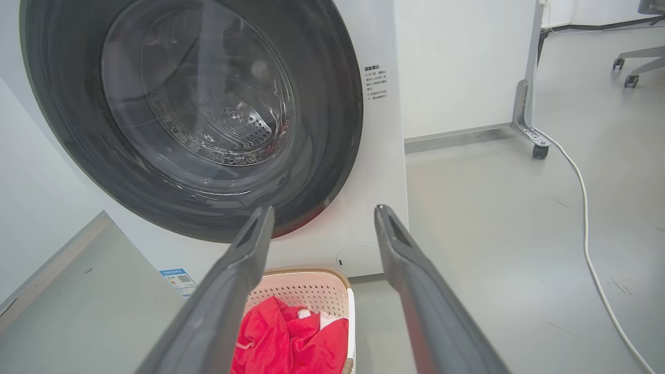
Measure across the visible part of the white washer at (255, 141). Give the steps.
Actual size ≈ 61.9 cm
Opposite edges: (50, 141), (402, 141)
Size in the image = 402 - 50 = 352 px
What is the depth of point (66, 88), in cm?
36.2
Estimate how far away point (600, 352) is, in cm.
40.8
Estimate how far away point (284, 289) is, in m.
0.54
